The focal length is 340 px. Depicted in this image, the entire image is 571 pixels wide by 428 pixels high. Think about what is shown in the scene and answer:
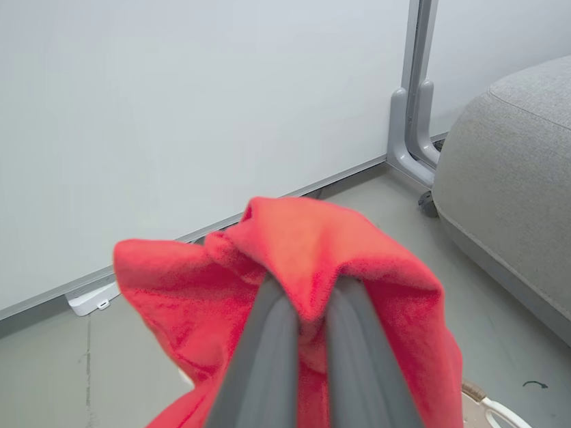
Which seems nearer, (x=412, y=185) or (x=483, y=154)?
(x=483, y=154)

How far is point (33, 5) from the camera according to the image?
15.47 inches

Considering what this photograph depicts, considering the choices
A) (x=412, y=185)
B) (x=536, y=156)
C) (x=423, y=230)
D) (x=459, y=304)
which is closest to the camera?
(x=536, y=156)

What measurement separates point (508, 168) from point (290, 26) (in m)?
0.394

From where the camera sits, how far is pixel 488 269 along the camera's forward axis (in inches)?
20.85

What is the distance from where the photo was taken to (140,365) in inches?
22.75

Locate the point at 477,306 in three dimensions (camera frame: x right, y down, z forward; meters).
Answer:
(0.338, 0.164, 0.556)

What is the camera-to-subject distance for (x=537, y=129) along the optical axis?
37.7cm

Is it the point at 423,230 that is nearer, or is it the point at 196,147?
the point at 196,147

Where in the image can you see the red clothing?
(183,293)

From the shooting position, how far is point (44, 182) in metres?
0.515

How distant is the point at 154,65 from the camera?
1.580 ft

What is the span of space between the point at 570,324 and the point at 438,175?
293 millimetres

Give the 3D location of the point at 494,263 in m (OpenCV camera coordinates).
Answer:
(0.334, 0.080, 0.500)

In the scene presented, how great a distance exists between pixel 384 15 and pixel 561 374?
66.2 centimetres

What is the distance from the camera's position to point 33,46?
1.366ft

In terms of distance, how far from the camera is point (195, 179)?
0.616 meters

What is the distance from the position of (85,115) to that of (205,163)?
0.190 m
